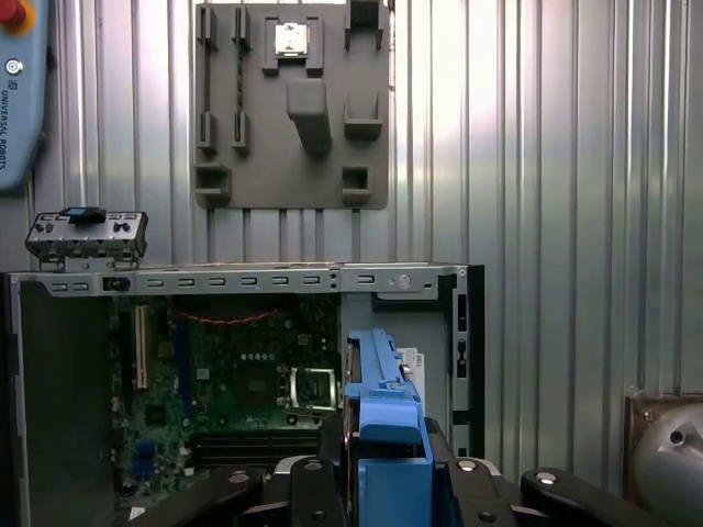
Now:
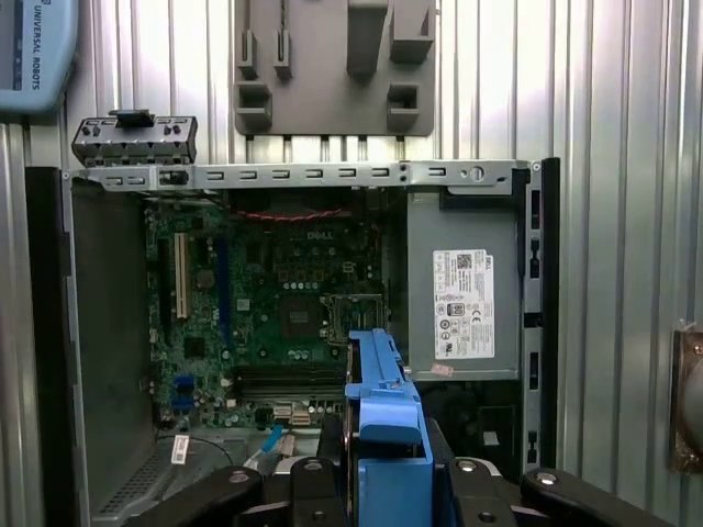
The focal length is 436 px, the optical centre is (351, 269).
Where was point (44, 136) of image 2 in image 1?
[12, 208]
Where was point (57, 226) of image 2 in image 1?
[5, 329]
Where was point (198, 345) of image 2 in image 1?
[159, 412]
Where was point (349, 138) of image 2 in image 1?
[307, 211]
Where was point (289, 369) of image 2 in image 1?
[247, 436]
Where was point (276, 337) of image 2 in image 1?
[235, 406]
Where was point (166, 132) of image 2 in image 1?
[115, 229]
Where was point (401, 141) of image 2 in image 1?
[357, 213]
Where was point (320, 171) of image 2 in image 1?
[254, 279]
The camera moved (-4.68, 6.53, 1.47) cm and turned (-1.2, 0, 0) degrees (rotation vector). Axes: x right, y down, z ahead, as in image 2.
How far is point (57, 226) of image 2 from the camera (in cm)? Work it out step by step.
Match in image 1: (5, 329)
Lens distortion: small
Corrected for the turn = (5, 329) rotated by (1.2, 0, 0) degrees = (6, 320)
Parallax in y = 320 - 226 = 94 px
Pixels from centre = 320 - 269 = 51 px
Depth = (focal length × move down - pixels from centre × move ahead) / parallax = (436 × 6.53 - 51 × 1.47) / 94 = (2847.08 - 74.97) / 94 = 2772.11 / 94 = 29.5 cm
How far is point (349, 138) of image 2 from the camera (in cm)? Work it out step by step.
Match in image 1: (307, 211)
Lens distortion: small
Corrected for the turn = (307, 211) rotated by (1.2, 0, 0) degrees = (307, 202)
Parallax in y = 202 - 138 = 64 px
Pixels from centre = 202 - 269 = -67 px
Depth = (focal length × move down - pixels from centre × move ahead) / parallax = (436 × 6.53 - (-67) × 1.47) / 64 = (2847.08 - (-98.49)) / 64 = 2945.57 / 64 = 46.0 cm
